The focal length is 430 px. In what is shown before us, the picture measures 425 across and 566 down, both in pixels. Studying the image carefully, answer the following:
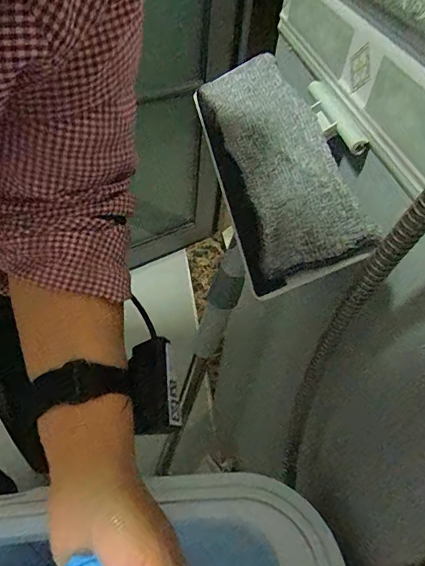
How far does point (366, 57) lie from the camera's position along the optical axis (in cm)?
29.9

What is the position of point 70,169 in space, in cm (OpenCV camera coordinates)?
(-9.0, -7.3, 27.5)

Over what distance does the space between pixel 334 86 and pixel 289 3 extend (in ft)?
0.477

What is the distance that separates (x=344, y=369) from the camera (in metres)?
0.363

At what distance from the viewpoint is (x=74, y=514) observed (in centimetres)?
25.7

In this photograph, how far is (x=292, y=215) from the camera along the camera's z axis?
27.5 cm

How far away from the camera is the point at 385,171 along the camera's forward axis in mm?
287

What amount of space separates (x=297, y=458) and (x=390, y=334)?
8.14 inches

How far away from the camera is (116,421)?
286 mm

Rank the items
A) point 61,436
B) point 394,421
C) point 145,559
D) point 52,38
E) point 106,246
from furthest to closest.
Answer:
point 394,421 → point 106,246 → point 61,436 → point 145,559 → point 52,38

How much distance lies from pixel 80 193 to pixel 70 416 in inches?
5.85

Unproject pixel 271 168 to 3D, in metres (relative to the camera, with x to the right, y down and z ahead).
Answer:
(0.043, -0.084, 0.314)

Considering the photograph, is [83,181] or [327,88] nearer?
[83,181]

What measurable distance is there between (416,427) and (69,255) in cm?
28.5

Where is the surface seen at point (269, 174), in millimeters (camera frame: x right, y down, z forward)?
(41, -78, 312)

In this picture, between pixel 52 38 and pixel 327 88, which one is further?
pixel 327 88

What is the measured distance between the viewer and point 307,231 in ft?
0.852

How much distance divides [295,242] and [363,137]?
0.109 m

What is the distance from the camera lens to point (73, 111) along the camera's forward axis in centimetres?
25.2

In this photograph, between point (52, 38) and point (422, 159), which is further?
point (422, 159)

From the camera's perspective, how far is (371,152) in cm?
30.0

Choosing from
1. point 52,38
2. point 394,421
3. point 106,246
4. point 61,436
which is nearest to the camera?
point 52,38

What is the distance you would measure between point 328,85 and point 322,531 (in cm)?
36.0
